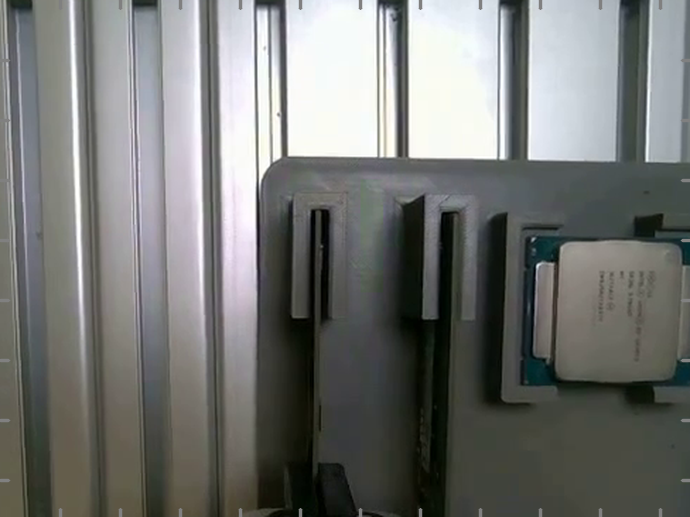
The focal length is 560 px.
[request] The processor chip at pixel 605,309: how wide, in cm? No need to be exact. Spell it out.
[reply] four centimetres
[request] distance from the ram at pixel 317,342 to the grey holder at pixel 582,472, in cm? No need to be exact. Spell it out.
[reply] ten centimetres
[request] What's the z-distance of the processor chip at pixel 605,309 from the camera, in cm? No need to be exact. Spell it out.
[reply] seventeen centimetres
